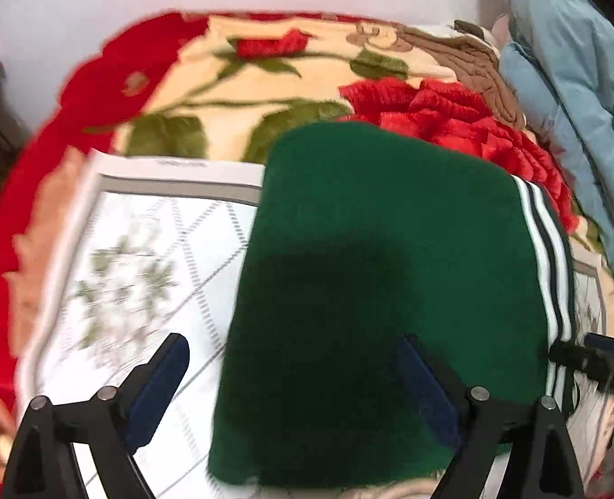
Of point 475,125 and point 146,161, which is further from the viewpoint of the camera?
point 475,125

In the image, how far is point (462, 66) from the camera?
1.446 ft

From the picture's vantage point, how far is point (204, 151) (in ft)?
0.995

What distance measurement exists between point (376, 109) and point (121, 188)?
1.207 ft

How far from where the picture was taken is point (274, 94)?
1.189 ft

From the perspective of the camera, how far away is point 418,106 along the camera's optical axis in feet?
1.206

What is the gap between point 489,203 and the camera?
186mm

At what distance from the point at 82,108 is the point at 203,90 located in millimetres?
252

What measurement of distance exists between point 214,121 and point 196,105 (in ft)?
0.187

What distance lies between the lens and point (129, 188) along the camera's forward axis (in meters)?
0.273

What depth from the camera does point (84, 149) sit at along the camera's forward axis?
0.943 feet

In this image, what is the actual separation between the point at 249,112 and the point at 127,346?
0.324 metres

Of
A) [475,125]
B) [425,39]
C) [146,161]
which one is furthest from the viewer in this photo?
[425,39]

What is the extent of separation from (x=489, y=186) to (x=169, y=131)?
37.8cm

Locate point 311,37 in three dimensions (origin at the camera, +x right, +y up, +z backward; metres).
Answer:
(0.017, 0.450, -0.452)

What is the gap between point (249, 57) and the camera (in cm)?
40.4

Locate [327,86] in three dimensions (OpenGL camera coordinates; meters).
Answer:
(0.036, 0.260, -0.380)

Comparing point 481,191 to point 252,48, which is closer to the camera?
point 481,191

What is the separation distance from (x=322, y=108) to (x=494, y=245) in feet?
0.939

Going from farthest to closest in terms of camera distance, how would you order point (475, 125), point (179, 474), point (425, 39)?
point (425, 39) > point (475, 125) > point (179, 474)

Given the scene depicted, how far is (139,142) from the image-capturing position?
0.993 feet

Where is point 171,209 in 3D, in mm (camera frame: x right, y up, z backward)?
(-145, 44, -268)

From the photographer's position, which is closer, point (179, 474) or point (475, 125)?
point (179, 474)
